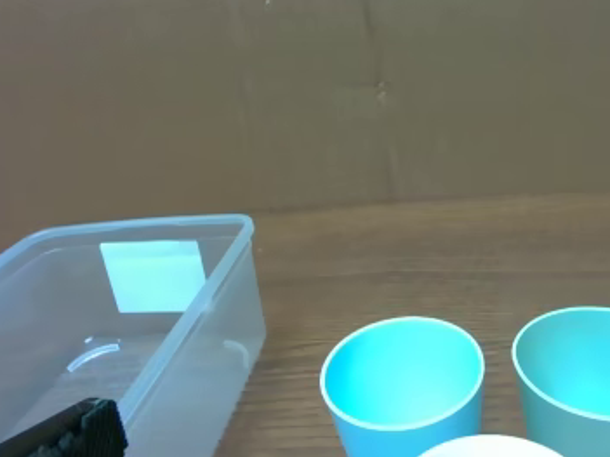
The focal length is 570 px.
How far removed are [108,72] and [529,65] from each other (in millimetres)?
451

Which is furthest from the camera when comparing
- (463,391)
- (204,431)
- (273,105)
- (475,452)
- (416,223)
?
(273,105)

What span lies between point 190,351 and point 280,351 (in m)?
0.131

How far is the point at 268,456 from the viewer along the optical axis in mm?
340

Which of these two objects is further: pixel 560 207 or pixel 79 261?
pixel 560 207

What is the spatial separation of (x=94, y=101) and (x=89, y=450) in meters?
0.644

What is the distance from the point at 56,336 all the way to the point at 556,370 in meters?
0.370

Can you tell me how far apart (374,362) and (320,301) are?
0.190m

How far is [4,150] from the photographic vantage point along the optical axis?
742 millimetres

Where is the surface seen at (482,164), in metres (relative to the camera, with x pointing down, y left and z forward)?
(-0.069, -0.190, 0.584)

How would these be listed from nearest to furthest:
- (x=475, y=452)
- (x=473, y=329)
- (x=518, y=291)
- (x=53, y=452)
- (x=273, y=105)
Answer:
(x=53, y=452) → (x=475, y=452) → (x=473, y=329) → (x=518, y=291) → (x=273, y=105)

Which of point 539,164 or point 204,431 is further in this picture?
point 539,164

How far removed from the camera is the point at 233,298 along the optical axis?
14.67 inches

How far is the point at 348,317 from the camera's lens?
45.1 cm

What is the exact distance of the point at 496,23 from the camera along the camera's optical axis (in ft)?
1.699

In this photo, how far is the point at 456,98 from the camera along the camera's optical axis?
561 millimetres

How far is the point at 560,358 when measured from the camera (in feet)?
0.917

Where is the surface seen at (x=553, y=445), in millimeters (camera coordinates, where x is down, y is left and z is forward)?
(96, -109, 235)

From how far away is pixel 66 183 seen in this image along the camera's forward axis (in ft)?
2.430

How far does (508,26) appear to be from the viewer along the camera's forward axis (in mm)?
516

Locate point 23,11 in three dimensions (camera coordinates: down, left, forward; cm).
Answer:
(-23.3, 29.8, 64.7)

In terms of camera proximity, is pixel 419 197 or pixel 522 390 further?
pixel 419 197

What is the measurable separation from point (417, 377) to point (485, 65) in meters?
0.362
